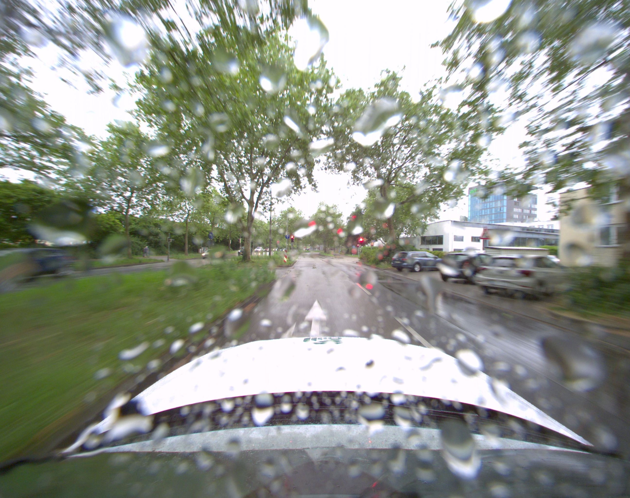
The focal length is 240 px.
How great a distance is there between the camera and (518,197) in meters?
10.9

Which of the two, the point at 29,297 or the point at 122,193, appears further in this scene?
the point at 122,193

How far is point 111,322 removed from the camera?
417 centimetres

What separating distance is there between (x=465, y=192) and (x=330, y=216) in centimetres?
4142

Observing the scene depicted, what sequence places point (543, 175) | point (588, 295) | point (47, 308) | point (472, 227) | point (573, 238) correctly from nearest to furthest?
point (47, 308), point (588, 295), point (543, 175), point (573, 238), point (472, 227)

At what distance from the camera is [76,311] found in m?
4.37

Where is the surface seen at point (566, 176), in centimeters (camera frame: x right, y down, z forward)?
(1147, -327, 1095)

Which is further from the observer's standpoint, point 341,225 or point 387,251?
point 341,225

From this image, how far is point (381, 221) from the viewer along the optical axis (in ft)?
177

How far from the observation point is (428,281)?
11948 millimetres

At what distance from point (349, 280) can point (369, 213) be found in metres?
44.9

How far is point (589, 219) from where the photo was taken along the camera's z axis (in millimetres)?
9936

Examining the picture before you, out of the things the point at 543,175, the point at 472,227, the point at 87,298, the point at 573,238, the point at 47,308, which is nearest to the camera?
the point at 47,308

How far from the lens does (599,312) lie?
548cm

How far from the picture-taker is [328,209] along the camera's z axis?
64.9 metres

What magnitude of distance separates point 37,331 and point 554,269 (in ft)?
43.2

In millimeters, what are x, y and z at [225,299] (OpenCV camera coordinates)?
(-2390, 1306, 5980)

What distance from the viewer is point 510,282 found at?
25.3 feet

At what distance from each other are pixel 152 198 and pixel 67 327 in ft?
88.0

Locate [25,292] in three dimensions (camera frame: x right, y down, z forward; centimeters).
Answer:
(-783, 118, 628)

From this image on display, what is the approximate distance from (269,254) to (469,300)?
29.3 m

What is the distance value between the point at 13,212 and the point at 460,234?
240ft
